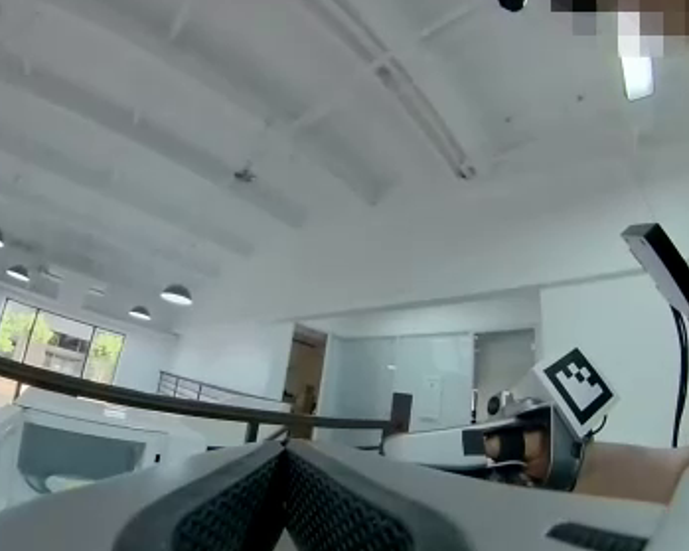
How far is the spot at column 178, row 54 to the spot at column 48, row 255 (m)? No need to be exact. Number only.

6.6

How far is the spot at column 91, row 230 to the spot at column 510, row 111 (m)? No need to be exact. Number only.

6.9

How far is the spot at column 241, row 299 to the spot at column 348, row 89 (m)? No need to be exact. Number only.

4.1

Which is closest to the camera between the spot at column 510, row 111 and the spot at column 245, row 366?

spot at column 510, row 111

